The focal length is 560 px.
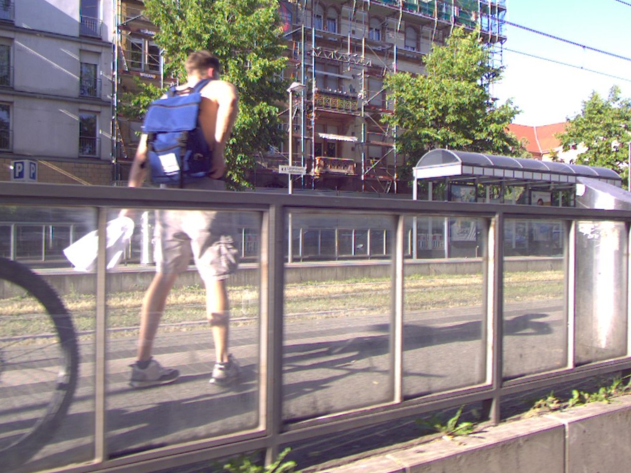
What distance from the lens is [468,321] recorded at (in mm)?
4774

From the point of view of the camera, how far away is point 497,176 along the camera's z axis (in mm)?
20048

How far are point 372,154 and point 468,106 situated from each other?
6.03 metres

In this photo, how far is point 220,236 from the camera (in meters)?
2.89

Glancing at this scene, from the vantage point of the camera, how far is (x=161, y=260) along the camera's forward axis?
98.0 inches

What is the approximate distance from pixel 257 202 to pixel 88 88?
2689 cm

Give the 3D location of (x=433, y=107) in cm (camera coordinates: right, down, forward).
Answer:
(624, -667, 3066)

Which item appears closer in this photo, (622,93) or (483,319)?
(483,319)

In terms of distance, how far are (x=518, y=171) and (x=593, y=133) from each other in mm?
27395

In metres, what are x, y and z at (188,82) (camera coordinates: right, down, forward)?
(-0.65, -0.75, 2.78)

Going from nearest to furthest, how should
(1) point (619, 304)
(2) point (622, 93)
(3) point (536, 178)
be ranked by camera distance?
(1) point (619, 304)
(3) point (536, 178)
(2) point (622, 93)

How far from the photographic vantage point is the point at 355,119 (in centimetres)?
3515

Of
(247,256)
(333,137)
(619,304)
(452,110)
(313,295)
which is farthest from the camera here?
(333,137)

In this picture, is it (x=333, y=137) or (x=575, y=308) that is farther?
(x=333, y=137)

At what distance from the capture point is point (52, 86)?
24.7 metres

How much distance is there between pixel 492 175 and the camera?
2006 centimetres

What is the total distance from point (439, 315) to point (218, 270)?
2.71 m

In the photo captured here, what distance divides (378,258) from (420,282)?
9.53 meters

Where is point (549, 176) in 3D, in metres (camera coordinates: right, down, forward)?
(8.73, -2.17, 22.08)

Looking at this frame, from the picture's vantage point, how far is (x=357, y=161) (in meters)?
35.3

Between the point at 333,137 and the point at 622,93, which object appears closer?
the point at 333,137

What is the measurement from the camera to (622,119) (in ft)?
134

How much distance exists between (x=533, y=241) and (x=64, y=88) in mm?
21038
